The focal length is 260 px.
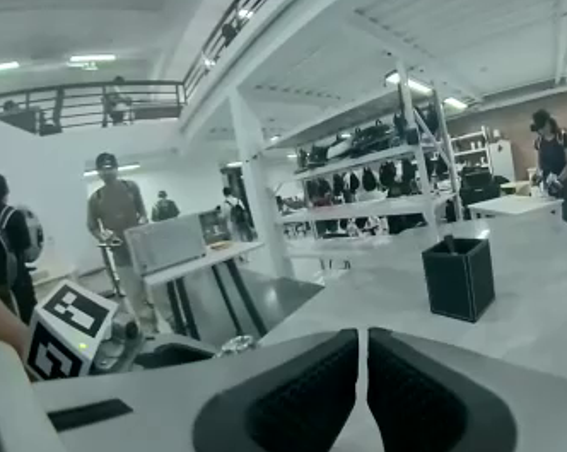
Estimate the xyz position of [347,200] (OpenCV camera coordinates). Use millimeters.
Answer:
(716, -288, 2862)

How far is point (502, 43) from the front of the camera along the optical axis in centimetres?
215.9

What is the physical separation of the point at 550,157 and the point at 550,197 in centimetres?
39.0

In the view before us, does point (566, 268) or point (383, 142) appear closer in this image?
point (566, 268)

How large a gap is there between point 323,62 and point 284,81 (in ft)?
2.244

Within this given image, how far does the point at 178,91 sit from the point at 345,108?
4491mm

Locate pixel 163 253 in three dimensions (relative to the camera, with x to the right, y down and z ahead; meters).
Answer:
(-0.716, 0.164, 1.563)

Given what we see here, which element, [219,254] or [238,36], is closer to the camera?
[219,254]

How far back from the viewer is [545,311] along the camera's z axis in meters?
0.254

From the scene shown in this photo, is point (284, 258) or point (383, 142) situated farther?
point (284, 258)

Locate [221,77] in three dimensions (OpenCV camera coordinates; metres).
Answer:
(-0.893, -1.871, 3.130)

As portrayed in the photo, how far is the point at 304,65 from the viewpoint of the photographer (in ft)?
9.858

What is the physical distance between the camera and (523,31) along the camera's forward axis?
1.782 metres

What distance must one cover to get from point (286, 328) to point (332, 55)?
3270mm

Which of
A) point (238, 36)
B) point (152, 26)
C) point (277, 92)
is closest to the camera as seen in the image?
point (238, 36)

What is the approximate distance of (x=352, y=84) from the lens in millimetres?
3761

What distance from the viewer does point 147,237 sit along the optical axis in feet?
4.952

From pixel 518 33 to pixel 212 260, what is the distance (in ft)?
13.982

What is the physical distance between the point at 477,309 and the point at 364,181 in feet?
7.745

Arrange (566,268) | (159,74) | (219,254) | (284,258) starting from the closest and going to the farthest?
(566,268)
(219,254)
(284,258)
(159,74)

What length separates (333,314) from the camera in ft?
1.736

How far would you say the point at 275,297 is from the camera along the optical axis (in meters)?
2.854

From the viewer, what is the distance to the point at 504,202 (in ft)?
6.370
